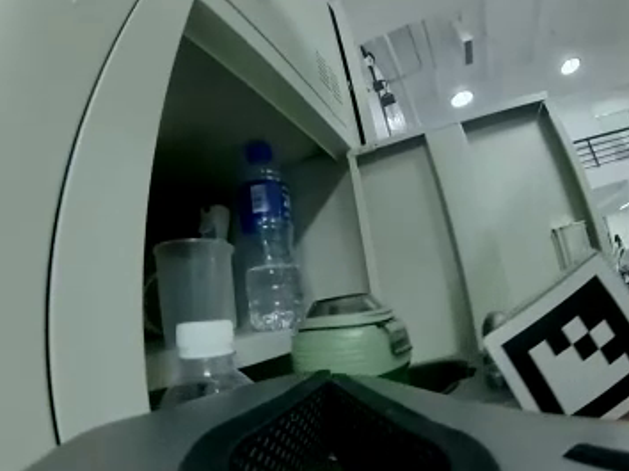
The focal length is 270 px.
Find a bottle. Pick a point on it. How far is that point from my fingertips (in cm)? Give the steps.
Where the fingertips would meet: at (352, 361), depth ≈ 11.0 cm
Bottle: at (274, 294), depth ≈ 26.9 cm
Ahead = object depth − fingertip depth = 26.9 − 11.0 = 15.9 cm
Right of the fingertips ≈ -6.9 cm
Down from the fingertips ≈ 0.4 cm
Total distance = √(ahead² + right² + down²) = √(15.9² + (-6.9)² + 0.4²) = 17.3 cm
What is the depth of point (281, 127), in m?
0.308
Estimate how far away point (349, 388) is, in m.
0.095
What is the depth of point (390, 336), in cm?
16.3
